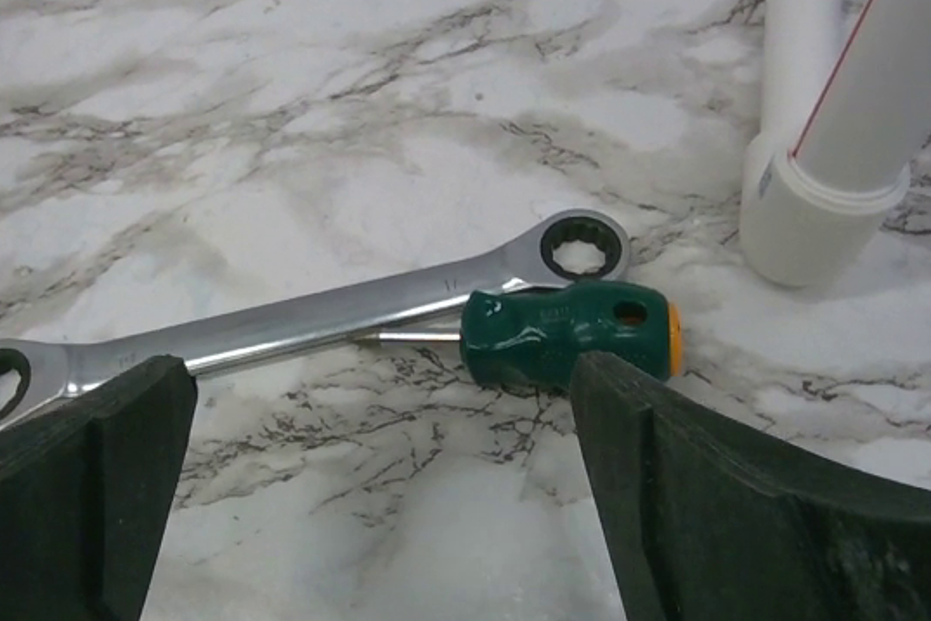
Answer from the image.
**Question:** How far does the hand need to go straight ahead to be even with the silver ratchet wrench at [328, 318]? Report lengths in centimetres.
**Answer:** In the gripper's forward direction, the gap from the tips to the silver ratchet wrench at [328, 318] measures 5.6 centimeters.

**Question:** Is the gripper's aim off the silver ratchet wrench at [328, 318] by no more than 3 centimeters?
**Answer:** no

